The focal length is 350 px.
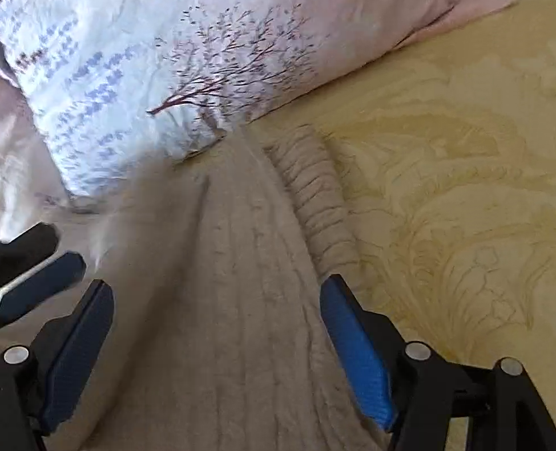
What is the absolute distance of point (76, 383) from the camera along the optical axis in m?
0.075

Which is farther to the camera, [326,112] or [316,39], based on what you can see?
[326,112]

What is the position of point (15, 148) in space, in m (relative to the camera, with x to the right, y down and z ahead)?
(-0.297, -0.084, 0.313)

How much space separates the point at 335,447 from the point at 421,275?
8.3 centimetres

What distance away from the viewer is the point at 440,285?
14.6 cm

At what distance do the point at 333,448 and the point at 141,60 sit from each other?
271 millimetres

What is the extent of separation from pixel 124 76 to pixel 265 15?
12.0cm

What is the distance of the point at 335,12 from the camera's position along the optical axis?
0.212 meters

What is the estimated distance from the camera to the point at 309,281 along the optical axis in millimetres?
163

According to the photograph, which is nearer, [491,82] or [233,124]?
[491,82]

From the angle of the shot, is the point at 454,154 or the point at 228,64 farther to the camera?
the point at 228,64

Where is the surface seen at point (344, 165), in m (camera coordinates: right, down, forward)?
(0.042, -0.036, 0.214)

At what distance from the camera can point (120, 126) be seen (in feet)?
0.867

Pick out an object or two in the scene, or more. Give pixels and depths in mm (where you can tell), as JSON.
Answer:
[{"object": "beige-pink knitted garment", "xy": [236, 334]}, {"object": "yellow patterned bedspread", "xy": [504, 192], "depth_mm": 150}]

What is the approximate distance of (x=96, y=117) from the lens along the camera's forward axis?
0.859ft

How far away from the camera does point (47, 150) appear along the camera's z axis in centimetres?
32.6

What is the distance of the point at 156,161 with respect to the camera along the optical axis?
283mm

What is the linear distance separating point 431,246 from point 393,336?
0.274 feet
